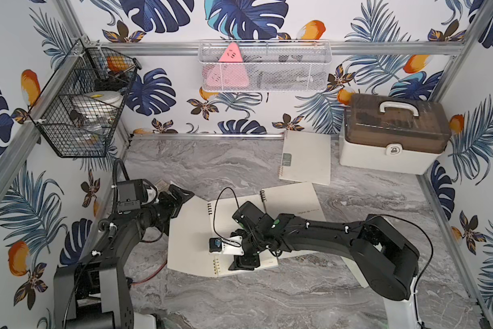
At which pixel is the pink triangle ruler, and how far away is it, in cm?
(230, 72), 88.7 cm
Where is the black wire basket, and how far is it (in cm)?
(79, 112), 83.1 cm
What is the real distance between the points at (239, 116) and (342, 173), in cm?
45.9
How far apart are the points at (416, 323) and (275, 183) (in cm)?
60.3
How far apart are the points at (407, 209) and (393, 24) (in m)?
0.59
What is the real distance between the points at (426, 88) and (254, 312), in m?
0.96
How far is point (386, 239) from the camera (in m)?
0.53
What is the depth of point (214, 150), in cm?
119.0
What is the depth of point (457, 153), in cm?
100.0
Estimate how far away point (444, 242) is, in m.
0.97
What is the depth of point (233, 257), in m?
0.81
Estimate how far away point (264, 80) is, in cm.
98.4
